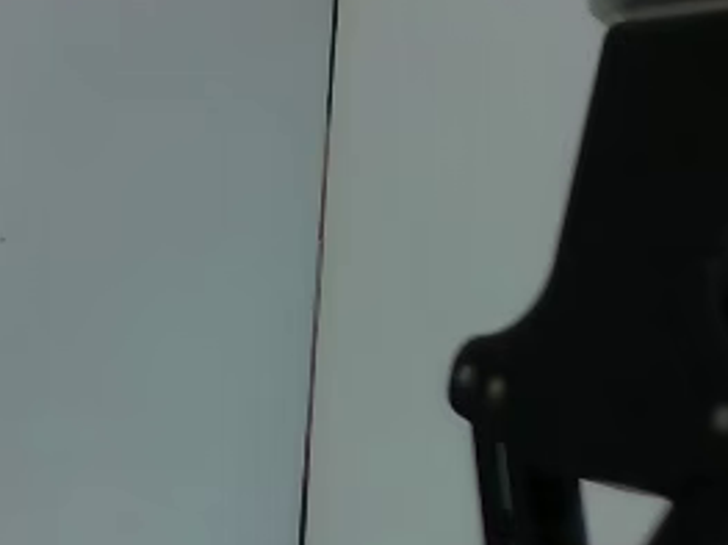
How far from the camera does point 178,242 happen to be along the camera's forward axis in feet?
2.598

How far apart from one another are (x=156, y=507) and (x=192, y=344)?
0.267 ft

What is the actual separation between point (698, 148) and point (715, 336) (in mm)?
38

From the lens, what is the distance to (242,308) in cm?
86.2

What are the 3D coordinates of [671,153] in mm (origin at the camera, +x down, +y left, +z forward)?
(-23, -60, 347)

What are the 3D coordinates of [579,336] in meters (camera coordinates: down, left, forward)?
(0.013, -0.044, 0.350)

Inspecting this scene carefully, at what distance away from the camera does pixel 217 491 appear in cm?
85.0

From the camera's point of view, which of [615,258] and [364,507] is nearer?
[615,258]

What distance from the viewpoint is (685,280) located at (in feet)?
1.116

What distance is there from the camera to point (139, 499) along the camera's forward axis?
0.775 metres

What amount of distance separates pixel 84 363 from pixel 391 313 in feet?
0.859

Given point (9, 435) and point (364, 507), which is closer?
point (9, 435)

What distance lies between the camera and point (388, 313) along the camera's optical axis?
3.098 feet

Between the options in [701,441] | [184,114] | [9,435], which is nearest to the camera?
[701,441]

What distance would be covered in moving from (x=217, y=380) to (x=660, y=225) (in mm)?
517

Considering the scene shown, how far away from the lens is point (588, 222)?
0.354m

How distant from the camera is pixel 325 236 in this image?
95.2cm

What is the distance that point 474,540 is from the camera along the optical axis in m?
0.937

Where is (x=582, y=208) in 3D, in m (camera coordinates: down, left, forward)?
(-0.013, -0.045, 0.355)

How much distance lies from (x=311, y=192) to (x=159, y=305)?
0.179m

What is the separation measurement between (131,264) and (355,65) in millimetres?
243

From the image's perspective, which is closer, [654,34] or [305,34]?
[654,34]

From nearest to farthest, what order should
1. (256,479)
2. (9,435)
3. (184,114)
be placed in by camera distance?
(9,435), (184,114), (256,479)
